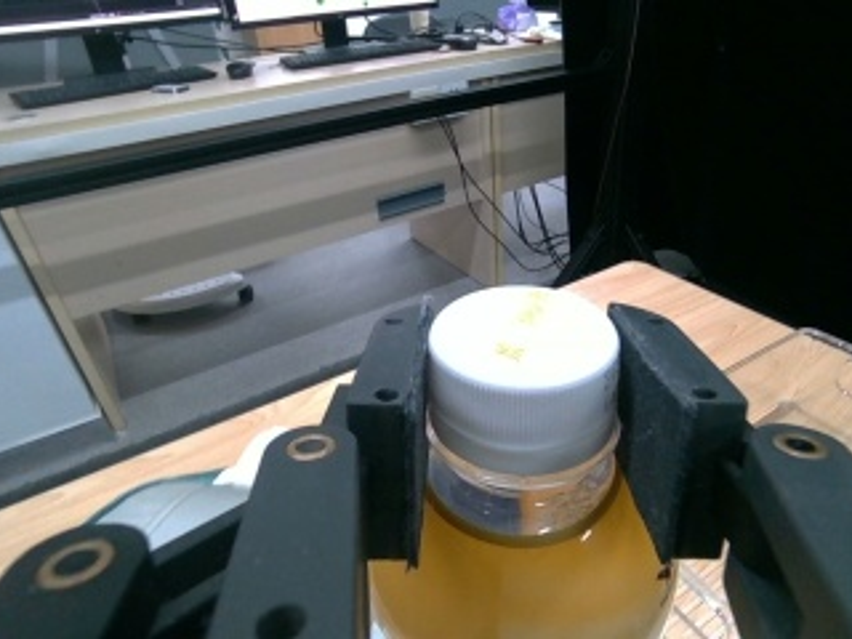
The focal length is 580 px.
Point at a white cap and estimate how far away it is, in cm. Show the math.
Location: (523, 371)
Edge pixels: (429, 380), (616, 380)
Apparent size = 616 - 429 = 187 px
Actual size ≈ 2.7 cm
Distance = focal length × actual size / apparent size = 580 × 2.7 / 187 = 8.4 cm
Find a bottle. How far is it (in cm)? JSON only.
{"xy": [539, 557], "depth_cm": 8.0}
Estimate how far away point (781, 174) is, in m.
1.36
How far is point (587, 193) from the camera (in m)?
1.58
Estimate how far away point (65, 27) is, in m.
1.37
